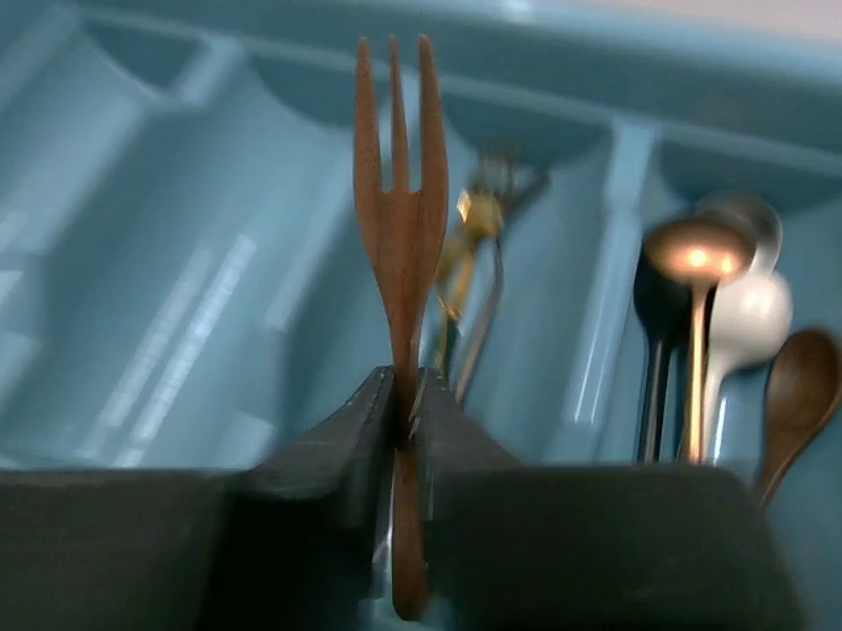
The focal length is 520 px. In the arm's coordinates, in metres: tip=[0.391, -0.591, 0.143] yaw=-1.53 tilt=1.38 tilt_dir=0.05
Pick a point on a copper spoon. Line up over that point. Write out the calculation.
Copper spoon: pixel (693, 250)
Going straight down, the gripper lands at: (404, 378)
Offset right in the picture: about 0.130 m
Offset up in the picture: about 0.088 m
Picture right, in the arm's axes = (cos(yaw), sin(yaw)) = (cos(-1.53), sin(-1.53)) = (0.041, -0.999)
Picture up, in the arm's axes = (-sin(yaw), cos(yaw)) = (0.999, 0.041)
Move = offset right * picture right + offset up * picture up = 0.130 * (0.041, -0.999) + 0.088 * (0.999, 0.041) = (0.093, -0.126) m
Goal = tip + move = (0.391, -0.591) + (0.093, -0.126) = (0.484, -0.717) m
Distance to move = sqrt(0.093^2 + (-0.126)^2) = 0.157 m
Lined up to begin with (within 0.02 m)? 0.157 >= 0.02, so no
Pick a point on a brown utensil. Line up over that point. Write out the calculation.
Brown utensil: pixel (401, 222)
Going straight down, the gripper lands at: (404, 378)
Offset right in the picture: about 0.002 m
Offset up in the picture: about 0.028 m
Picture right, in the arm's axes = (cos(yaw), sin(yaw)) = (cos(-1.53), sin(-1.53)) = (0.041, -0.999)
Picture up, in the arm's axes = (-sin(yaw), cos(yaw)) = (0.999, 0.041)
Move = offset right * picture right + offset up * picture up = 0.002 * (0.041, -0.999) + 0.028 * (0.999, 0.041) = (0.028, -0.001) m
Goal = tip + move = (0.391, -0.591) + (0.028, -0.001) = (0.419, -0.592) m
Distance to move = sqrt(0.028^2 + (-0.001)^2) = 0.028 m
Lined up to begin with (within 0.02 m)? 0.028 >= 0.02, so no
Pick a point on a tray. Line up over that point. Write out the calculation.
Tray: pixel (191, 314)
Going straight down, the gripper lands at: (404, 378)
Offset right in the picture: about -0.119 m
Offset up in the picture: about 0.073 m
Picture right, in the arm's axes = (cos(yaw), sin(yaw)) = (cos(-1.53), sin(-1.53)) = (0.041, -0.999)
Picture up, in the arm's axes = (-sin(yaw), cos(yaw)) = (0.999, 0.041)
Move = offset right * picture right + offset up * picture up = -0.119 * (0.041, -0.999) + 0.073 * (0.999, 0.041) = (0.068, 0.122) m
Goal = tip + move = (0.391, -0.591) + (0.068, 0.122) = (0.459, -0.469) m
Distance to move = sqrt(0.068^2 + 0.122^2) = 0.140 m
Lined up to begin with (within 0.02 m)? 0.140 >= 0.02, so no
